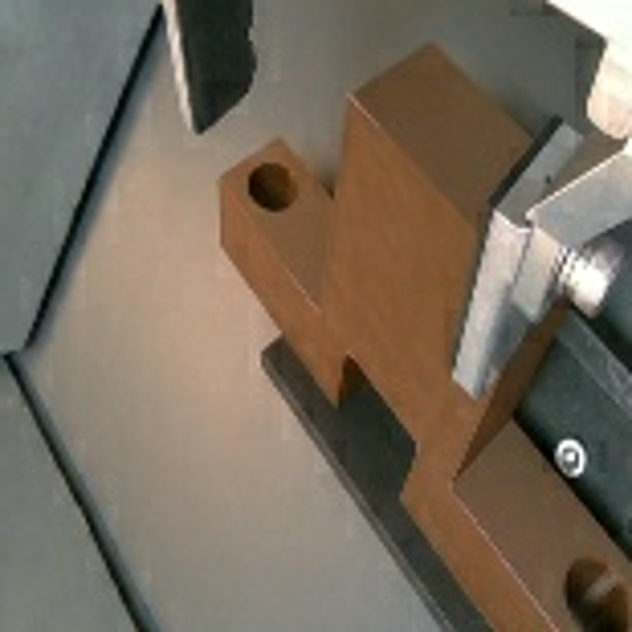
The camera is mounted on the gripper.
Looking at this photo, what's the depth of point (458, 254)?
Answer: 15.0 cm
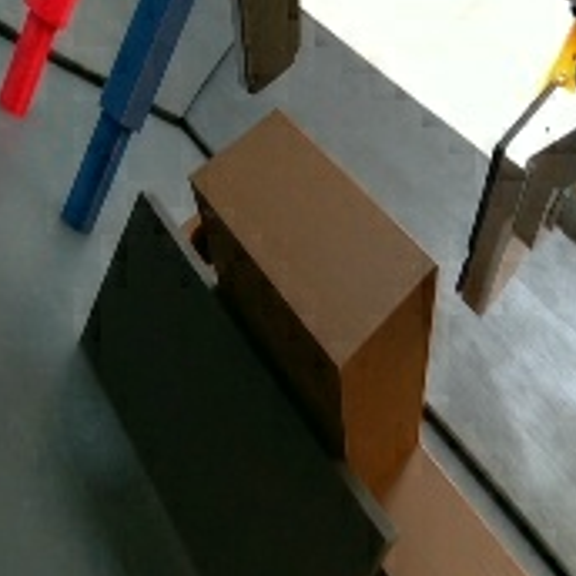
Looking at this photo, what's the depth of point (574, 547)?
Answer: 30.2 cm
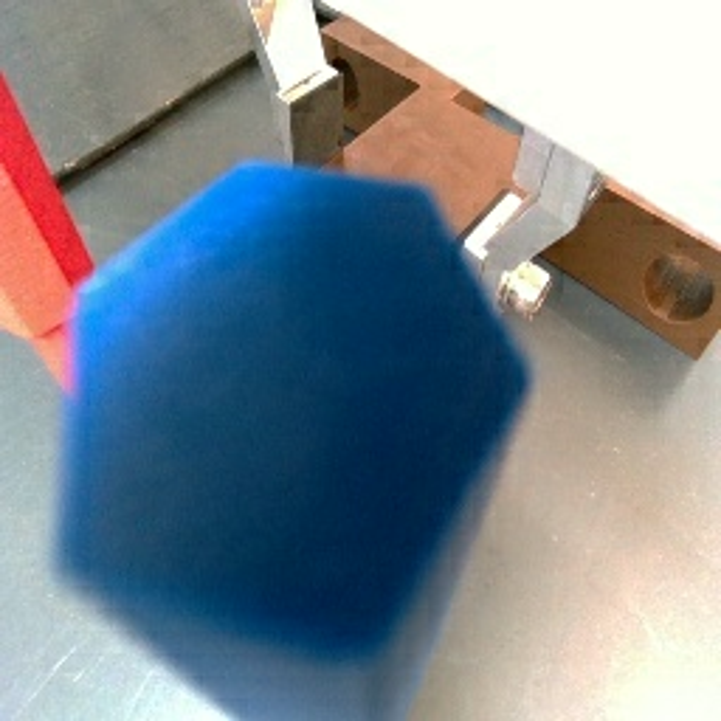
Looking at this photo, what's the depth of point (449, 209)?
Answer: 14.9 cm
